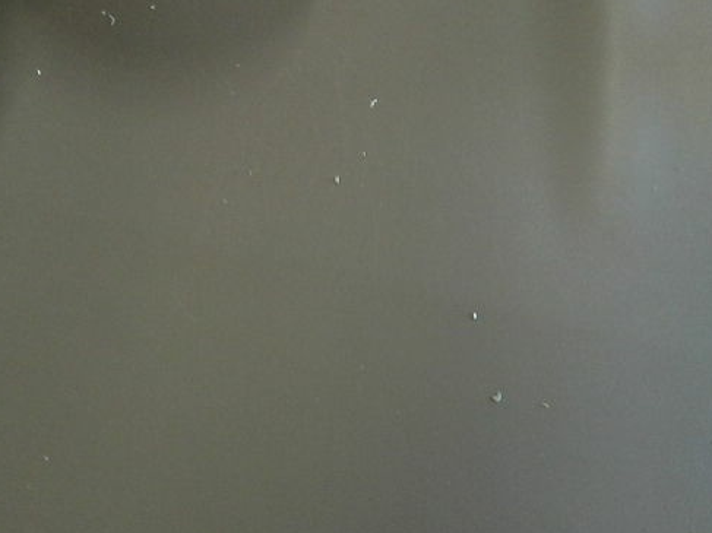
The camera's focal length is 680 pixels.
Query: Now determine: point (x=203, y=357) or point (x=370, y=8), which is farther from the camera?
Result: It would be point (x=370, y=8).
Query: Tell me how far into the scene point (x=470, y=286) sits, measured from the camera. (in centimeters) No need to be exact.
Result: It's about 39 centimeters away.
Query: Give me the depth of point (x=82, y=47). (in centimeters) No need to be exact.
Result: Close to 40 centimeters.
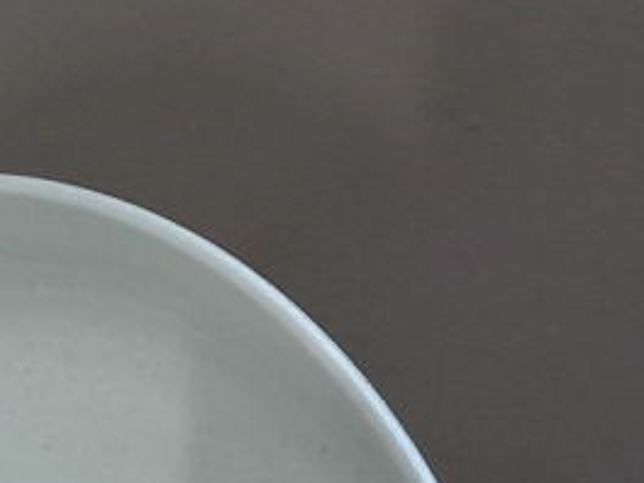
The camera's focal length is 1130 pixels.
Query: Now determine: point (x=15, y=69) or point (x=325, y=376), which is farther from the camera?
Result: It would be point (x=15, y=69).
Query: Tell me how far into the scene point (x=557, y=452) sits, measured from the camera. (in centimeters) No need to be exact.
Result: It's about 23 centimeters away.
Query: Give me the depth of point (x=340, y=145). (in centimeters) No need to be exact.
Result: Close to 26 centimeters.
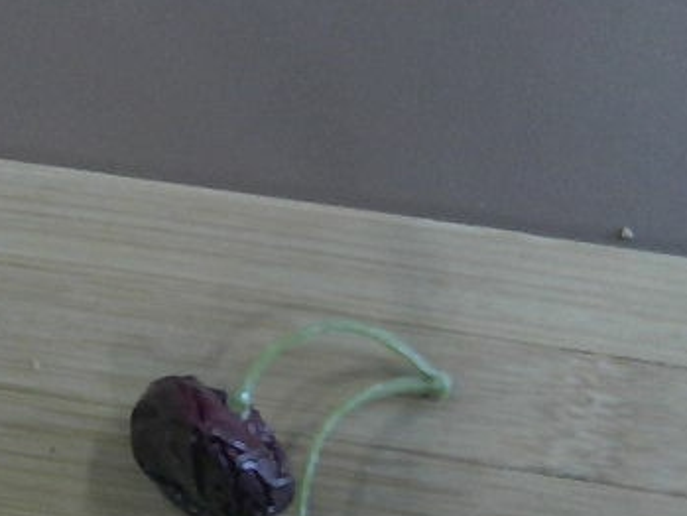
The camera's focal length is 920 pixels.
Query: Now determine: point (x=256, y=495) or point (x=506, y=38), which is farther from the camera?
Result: It would be point (x=506, y=38).
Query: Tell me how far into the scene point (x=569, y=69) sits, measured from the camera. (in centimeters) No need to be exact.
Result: It's about 20 centimeters away.
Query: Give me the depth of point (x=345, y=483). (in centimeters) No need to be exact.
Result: Close to 17 centimeters.
